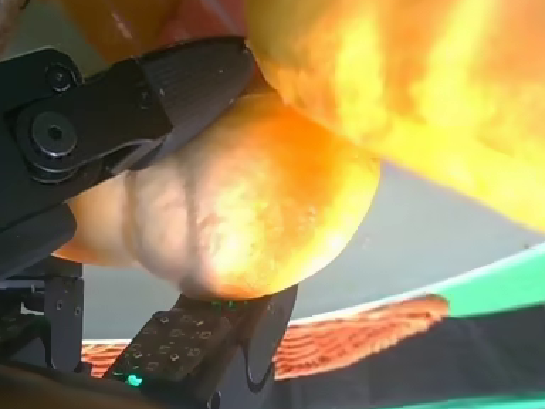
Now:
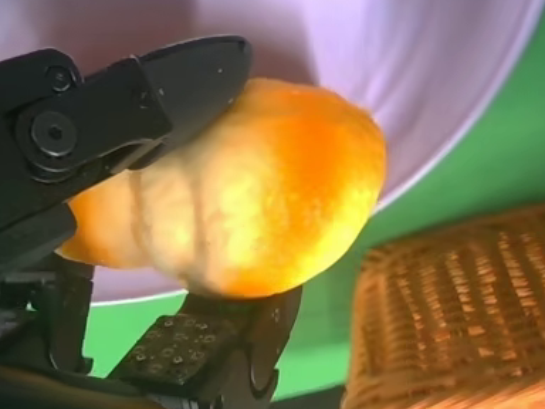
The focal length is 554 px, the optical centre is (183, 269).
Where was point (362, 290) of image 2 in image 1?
out of view
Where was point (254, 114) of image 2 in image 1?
moved
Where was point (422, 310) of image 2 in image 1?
out of view
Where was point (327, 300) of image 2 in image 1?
out of view
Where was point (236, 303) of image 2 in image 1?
moved
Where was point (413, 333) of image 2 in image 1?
out of view
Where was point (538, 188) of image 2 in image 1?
hidden
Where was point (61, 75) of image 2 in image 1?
on the gripper
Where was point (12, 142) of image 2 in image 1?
on the gripper
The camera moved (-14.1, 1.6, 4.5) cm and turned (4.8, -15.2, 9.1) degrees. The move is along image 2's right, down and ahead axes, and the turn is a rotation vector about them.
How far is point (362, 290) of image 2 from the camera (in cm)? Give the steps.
Match in image 1: out of view, so can't triangulate
Depth by eye ≈ 25.3 cm
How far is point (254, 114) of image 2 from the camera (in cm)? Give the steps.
Match in image 1: it moved, so can't triangulate
Depth by eye ≈ 10.3 cm
